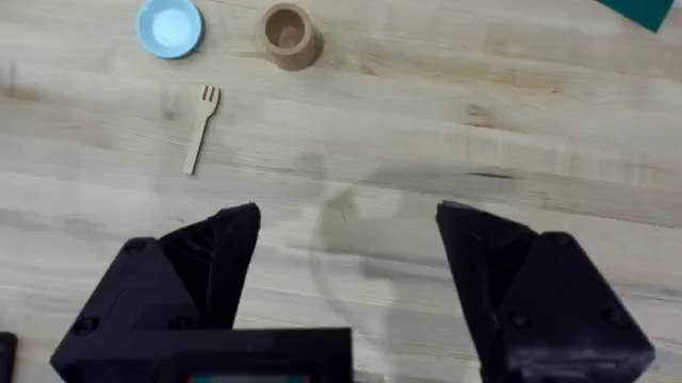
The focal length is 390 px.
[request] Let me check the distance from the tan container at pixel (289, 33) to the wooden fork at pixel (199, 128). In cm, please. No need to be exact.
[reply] Around 16 cm
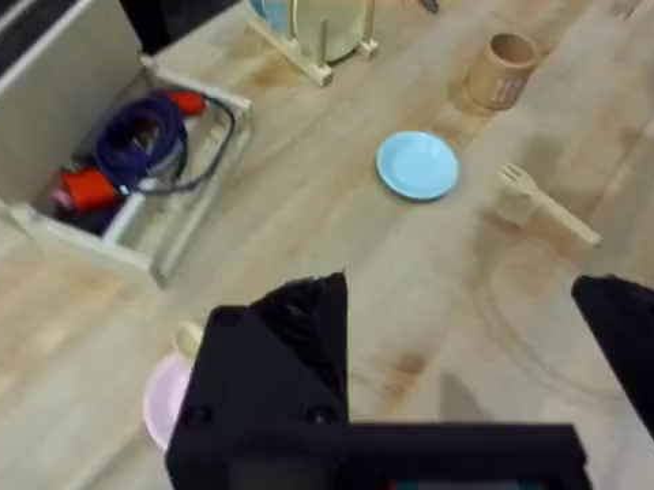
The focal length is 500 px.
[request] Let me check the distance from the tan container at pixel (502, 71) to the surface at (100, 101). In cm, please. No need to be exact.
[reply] Around 37 cm
